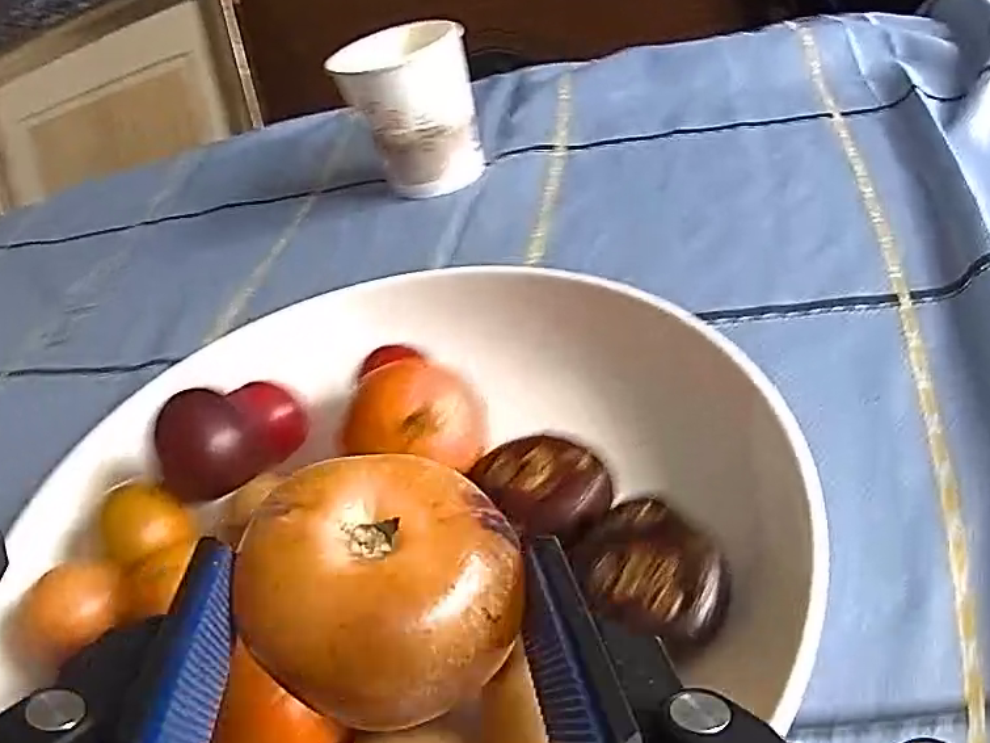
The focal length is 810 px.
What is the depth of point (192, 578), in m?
0.11
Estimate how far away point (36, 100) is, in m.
1.39
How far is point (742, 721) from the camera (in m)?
0.07
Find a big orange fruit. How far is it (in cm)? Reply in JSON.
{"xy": [384, 603], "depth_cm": 10.7}
